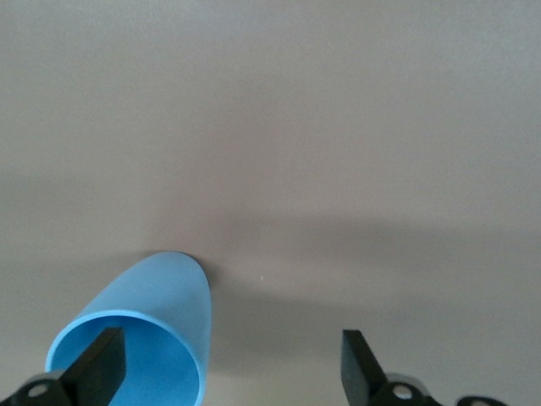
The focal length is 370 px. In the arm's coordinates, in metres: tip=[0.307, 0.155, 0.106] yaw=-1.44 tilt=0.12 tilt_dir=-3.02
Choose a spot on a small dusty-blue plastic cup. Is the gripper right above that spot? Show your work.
Small dusty-blue plastic cup: pixel (159, 302)
Spot straight below the gripper: (244, 246)
Offset right in the picture: about -0.042 m
Offset up in the picture: about 0.001 m
Picture right, in the arm's axes = (cos(yaw), sin(yaw)) = (cos(-1.44), sin(-1.44)) = (0.130, -0.991)
Picture up, in the arm's axes = (-sin(yaw), cos(yaw)) = (0.991, 0.130)
Move = offset right * picture right + offset up * picture up = -0.042 * (0.130, -0.991) + 0.001 * (0.991, 0.130) = (-0.004, 0.042) m
Goal = tip + move = (0.307, 0.155) + (-0.004, 0.042) = (0.303, 0.197) m
Distance to move = sqrt((-0.004)^2 + 0.042^2) = 0.042 m
Lined up (within 0.02 m)? 0.042 >= 0.02, so no
